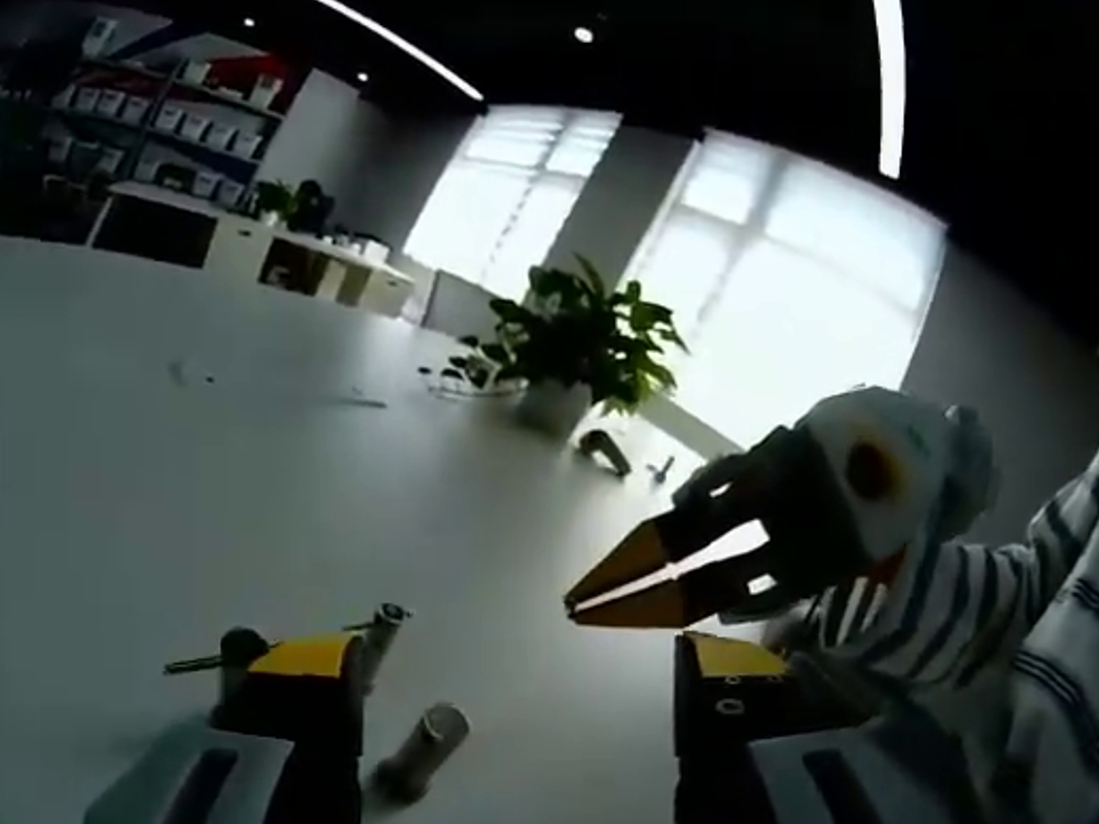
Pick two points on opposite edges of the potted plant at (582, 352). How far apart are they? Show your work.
Physical span ≈ 39.3 cm
Endpoints: (490, 300), (650, 392)
Span in the image = sqrt((650 - 490)^2 + (392 - 300)^2) = 185 px
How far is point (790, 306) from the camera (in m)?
2.071
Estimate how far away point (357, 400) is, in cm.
58.1
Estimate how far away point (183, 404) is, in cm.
34.8
